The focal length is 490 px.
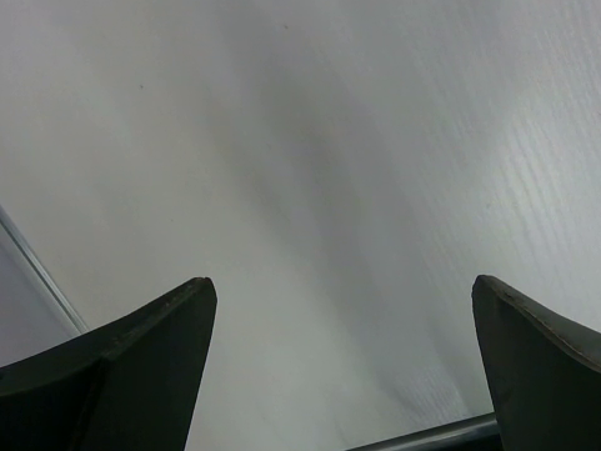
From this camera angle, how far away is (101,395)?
0.278ft

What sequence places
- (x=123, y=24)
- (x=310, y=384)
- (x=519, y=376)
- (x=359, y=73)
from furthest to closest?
(x=310, y=384)
(x=123, y=24)
(x=359, y=73)
(x=519, y=376)

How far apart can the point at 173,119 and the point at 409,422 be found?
232 millimetres

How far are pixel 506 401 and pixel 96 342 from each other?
93 mm

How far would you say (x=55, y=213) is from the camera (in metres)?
0.32

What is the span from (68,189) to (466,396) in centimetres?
27.5

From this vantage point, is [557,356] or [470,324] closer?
[557,356]

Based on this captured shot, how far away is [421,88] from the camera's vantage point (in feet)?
0.76

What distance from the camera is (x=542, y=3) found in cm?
20.4

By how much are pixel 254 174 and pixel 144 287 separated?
4.48 inches

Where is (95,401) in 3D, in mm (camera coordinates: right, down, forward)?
(-34, 29, 83)

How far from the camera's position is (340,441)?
1.069 feet

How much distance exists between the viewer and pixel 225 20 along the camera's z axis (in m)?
0.24

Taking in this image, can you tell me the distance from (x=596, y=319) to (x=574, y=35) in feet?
0.48

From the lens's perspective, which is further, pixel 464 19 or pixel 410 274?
pixel 410 274

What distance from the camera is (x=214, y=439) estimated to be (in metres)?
0.36

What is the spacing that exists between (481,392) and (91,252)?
0.26 metres

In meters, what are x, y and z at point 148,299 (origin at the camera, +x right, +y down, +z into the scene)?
(-0.099, 0.048, 0.326)

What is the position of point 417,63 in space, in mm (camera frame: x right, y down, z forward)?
(56, -77, 227)

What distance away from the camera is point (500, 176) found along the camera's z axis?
0.771 feet

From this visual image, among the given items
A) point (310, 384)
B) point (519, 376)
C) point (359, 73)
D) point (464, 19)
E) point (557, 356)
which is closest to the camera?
point (557, 356)

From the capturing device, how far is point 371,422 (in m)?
0.31
